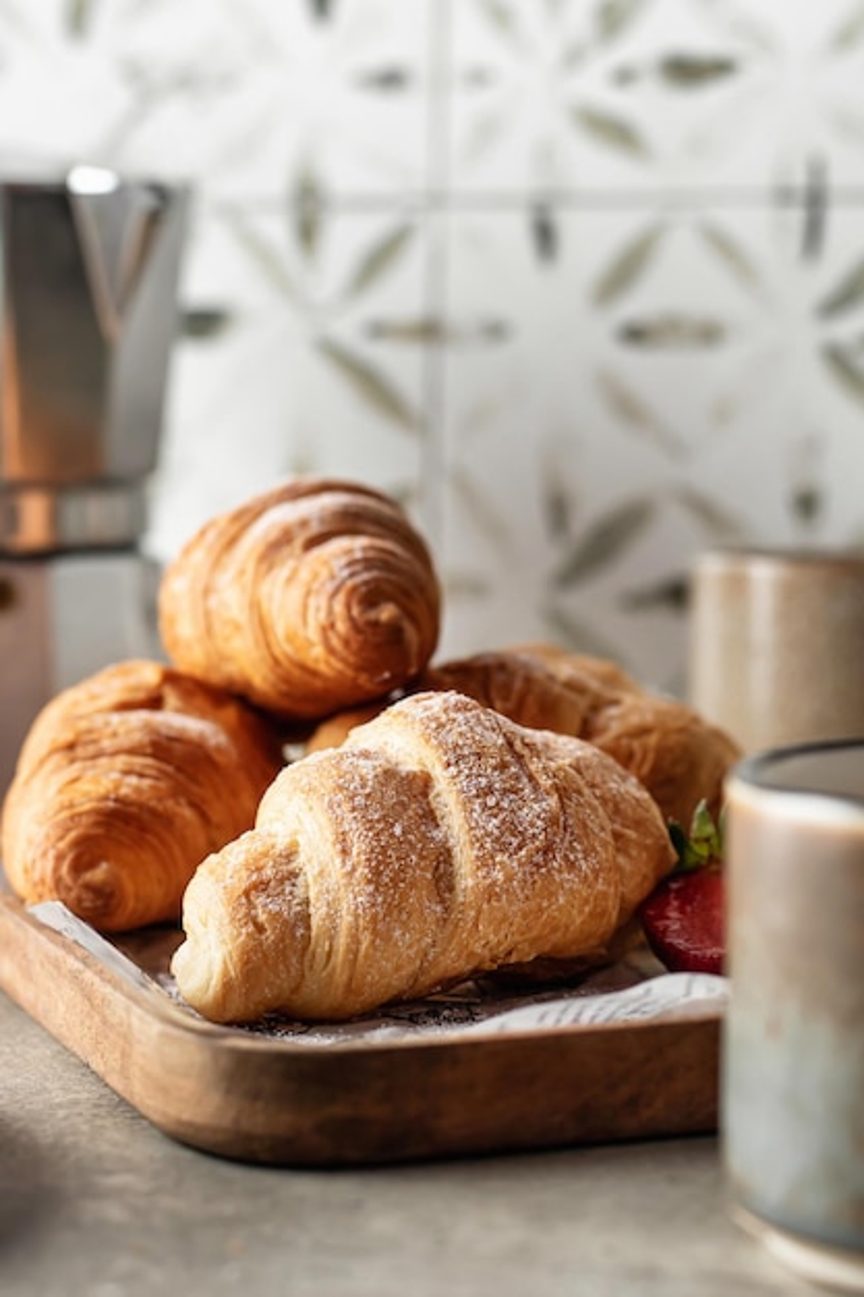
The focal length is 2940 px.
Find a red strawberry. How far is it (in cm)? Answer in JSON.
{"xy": [690, 902], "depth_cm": 76.1}
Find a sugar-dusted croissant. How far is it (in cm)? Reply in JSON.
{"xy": [417, 867], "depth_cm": 71.2}
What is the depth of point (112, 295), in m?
1.06
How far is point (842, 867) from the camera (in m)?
0.59
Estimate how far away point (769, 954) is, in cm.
60.2
